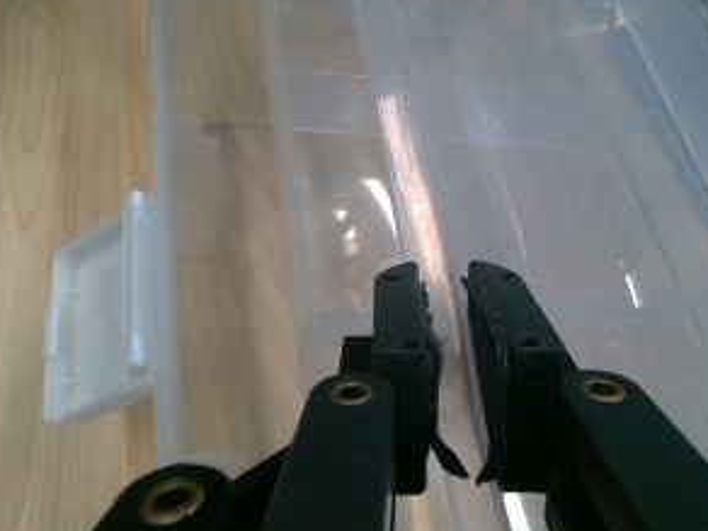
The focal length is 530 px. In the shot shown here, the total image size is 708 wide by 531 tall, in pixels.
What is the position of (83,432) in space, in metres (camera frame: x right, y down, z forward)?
(-0.115, 0.072, 0.234)

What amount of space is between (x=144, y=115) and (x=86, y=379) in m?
0.193

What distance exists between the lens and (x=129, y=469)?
0.760 feet

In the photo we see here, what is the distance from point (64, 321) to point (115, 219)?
0.133 feet

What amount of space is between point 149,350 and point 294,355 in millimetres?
118

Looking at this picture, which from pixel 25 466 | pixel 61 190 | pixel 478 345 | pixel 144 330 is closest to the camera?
pixel 478 345

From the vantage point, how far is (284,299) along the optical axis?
287 millimetres

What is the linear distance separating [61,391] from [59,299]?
0.120 feet

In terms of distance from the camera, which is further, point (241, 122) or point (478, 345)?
point (241, 122)

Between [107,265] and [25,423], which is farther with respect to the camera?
[25,423]

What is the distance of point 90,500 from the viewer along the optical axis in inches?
8.77

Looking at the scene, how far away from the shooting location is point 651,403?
6.2cm

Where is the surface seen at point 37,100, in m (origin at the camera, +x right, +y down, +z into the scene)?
(-0.175, -0.092, 0.309)

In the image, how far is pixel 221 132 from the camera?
0.329 meters

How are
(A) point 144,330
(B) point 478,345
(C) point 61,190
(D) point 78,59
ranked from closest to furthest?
1. (B) point 478,345
2. (A) point 144,330
3. (C) point 61,190
4. (D) point 78,59

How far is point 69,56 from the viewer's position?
12.94 inches

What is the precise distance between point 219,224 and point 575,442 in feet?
0.857

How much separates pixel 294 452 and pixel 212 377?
0.210m

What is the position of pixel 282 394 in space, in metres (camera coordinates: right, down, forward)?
(-0.034, 0.063, 0.262)

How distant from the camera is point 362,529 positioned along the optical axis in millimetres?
48

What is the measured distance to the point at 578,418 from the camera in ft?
0.202

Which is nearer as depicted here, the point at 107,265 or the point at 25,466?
the point at 107,265

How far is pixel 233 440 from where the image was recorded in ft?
0.810
